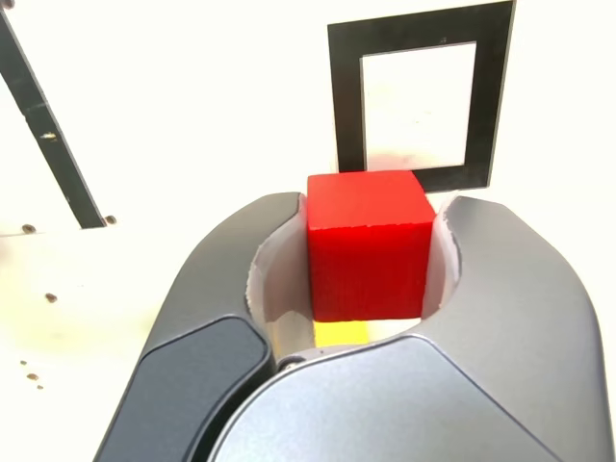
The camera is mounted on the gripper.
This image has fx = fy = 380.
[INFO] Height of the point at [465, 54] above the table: 0 mm
